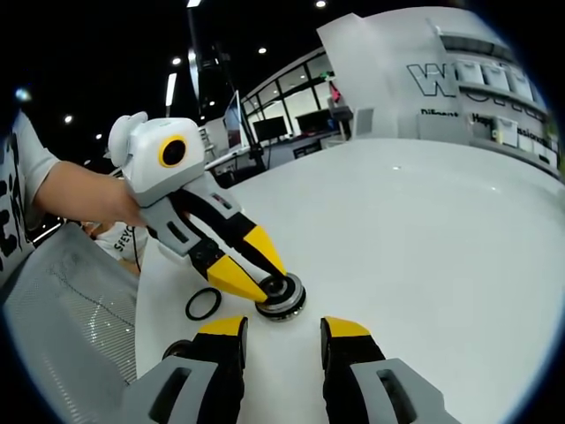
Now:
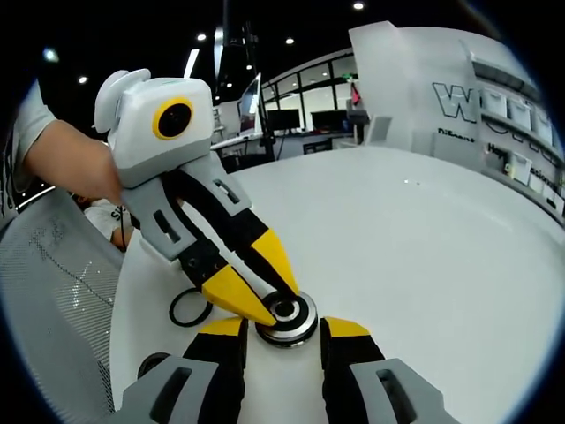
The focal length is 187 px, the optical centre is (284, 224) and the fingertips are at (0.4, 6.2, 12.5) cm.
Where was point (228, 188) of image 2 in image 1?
[222, 198]
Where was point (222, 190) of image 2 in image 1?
[218, 200]
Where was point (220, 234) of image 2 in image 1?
[219, 234]
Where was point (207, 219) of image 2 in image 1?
[209, 224]
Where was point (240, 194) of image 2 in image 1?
[232, 202]
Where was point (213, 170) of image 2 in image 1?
[209, 186]
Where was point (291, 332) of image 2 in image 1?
[283, 303]
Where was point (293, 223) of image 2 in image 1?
[285, 223]
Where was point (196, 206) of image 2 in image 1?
[199, 215]
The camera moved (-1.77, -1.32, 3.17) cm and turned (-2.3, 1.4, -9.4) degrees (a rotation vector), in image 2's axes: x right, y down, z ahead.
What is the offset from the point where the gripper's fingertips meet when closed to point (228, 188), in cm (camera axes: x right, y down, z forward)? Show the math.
Match in image 1: (222, 198)
Lens distortion: small
Without the rotation = (222, 198) rotated by (2.3, -1.4, 9.4) degrees = (222, 180)
Disparity in y = 180 - 188 = -8 px, too small to triangulate
Estimated depth ≈ 13.1 cm
Right of the camera ≈ -4.1 cm
Down from the camera ≈ -2.6 cm
From the fingertips = (right, down, depth) - fingertips = (-4.1, -2.6, 13.1) - (0.4, 6.2, 12.5) = (-4.5, -8.8, 0.6) cm
If I closed now, would that point be between the fingertips? no
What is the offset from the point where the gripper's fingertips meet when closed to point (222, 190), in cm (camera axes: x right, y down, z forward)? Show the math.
Match in image 1: (218, 200)
Lens distortion: small
Without the rotation = (218, 200) rotated by (2.3, -1.4, 9.4) degrees = (218, 181)
Disparity in y = 181 - 190 = -9 px, too small to triangulate
Estimated depth ≈ 13.0 cm
Right of the camera ≈ -4.5 cm
Down from the camera ≈ -2.5 cm
From the fingertips = (right, down, depth) - fingertips = (-4.5, -2.5, 13.0) - (0.4, 6.2, 12.5) = (-4.9, -8.7, 0.5) cm
If I closed now, would that point be between the fingertips? no
